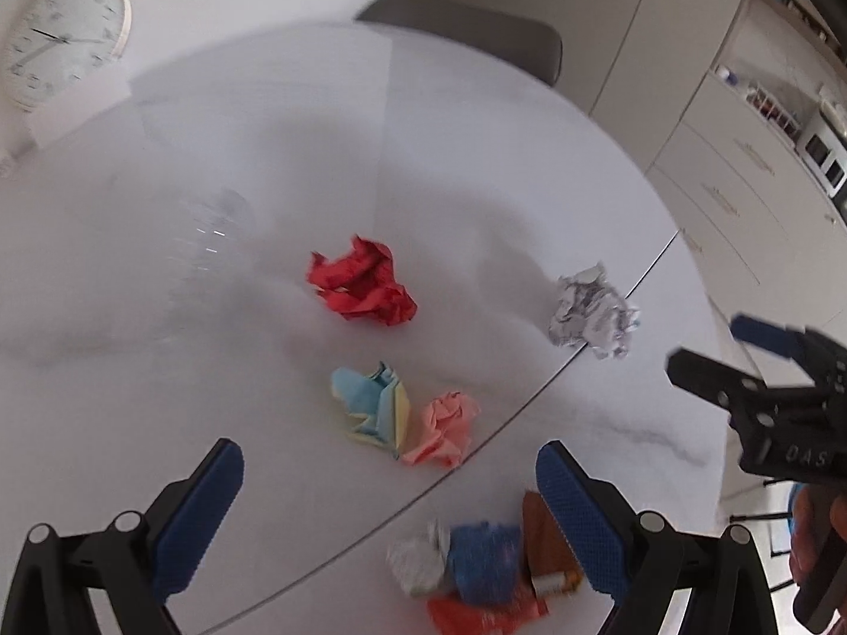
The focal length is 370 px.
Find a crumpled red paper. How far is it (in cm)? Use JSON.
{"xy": [363, 282], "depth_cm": 20.1}
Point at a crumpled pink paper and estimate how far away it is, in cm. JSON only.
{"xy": [446, 428], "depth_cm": 19.4}
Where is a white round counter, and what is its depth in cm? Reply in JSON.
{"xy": [99, 412], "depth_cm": 18.9}
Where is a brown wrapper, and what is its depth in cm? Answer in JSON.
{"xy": [541, 540], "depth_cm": 17.1}
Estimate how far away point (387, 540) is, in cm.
18.0
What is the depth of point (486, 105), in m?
0.40
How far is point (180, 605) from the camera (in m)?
0.15
